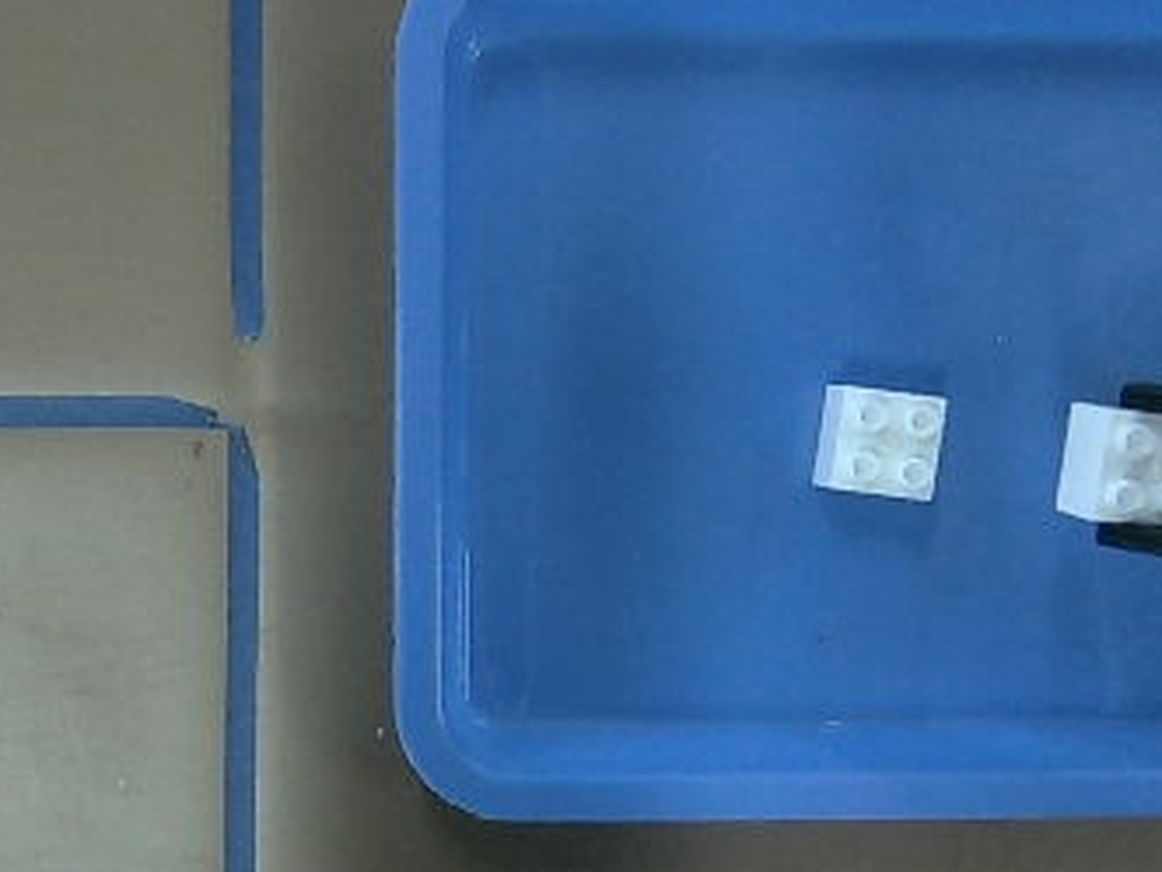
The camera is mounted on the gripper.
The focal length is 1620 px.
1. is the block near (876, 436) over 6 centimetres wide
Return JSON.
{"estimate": false}
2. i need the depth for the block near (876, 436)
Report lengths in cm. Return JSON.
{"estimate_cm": 50.3}
